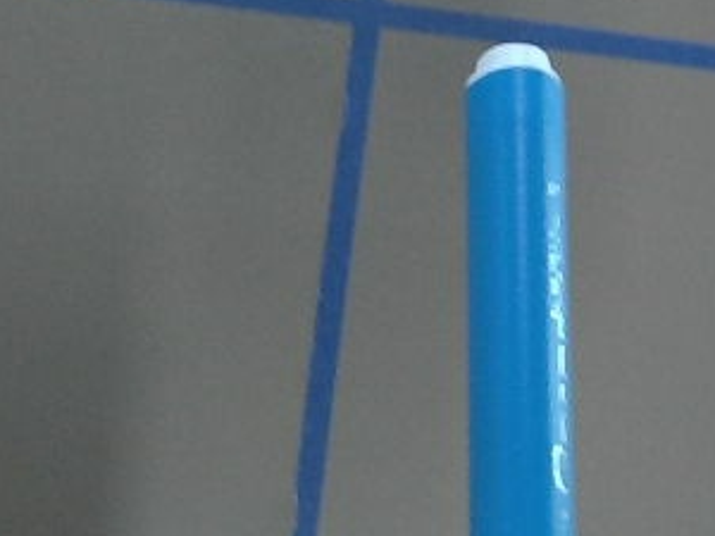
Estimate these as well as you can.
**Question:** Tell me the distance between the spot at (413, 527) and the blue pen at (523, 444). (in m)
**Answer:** 0.255 meters.

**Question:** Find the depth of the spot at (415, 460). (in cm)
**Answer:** 40.0 centimeters.

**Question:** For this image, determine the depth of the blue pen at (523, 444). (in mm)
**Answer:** 152 millimeters.

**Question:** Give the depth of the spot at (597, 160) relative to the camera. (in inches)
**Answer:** 16.4 inches.

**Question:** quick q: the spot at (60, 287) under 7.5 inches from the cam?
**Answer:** Nope.

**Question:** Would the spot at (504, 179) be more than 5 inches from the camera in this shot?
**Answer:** Yep.

